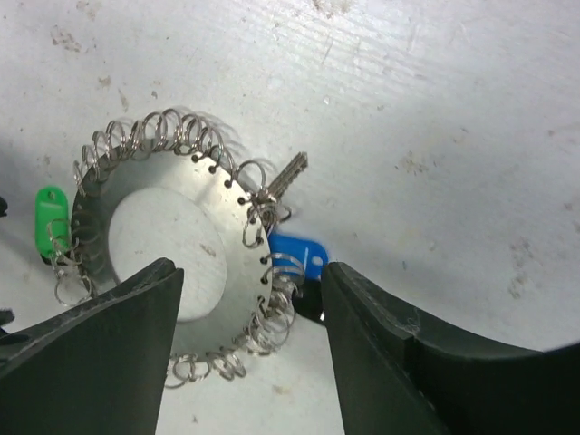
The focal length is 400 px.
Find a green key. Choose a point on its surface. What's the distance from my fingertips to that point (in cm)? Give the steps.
Where the fingertips would meet: pixel (249, 265), depth ≈ 14.9 cm
Green key: pixel (53, 221), depth ≈ 25.9 cm
Forward = object depth - fingertip depth = 25.9 - 14.9 = 11.0 cm
Right of the fingertips ≈ -13.2 cm
Down from the fingertips ≈ -1.5 cm
Straight-line distance = √(forward² + right² + down²) = √(11.0² + (-13.2)² + (-1.5)²) = 17.2 cm
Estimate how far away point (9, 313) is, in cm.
21.0
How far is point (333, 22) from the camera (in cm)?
18.0
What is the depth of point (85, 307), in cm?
9.3
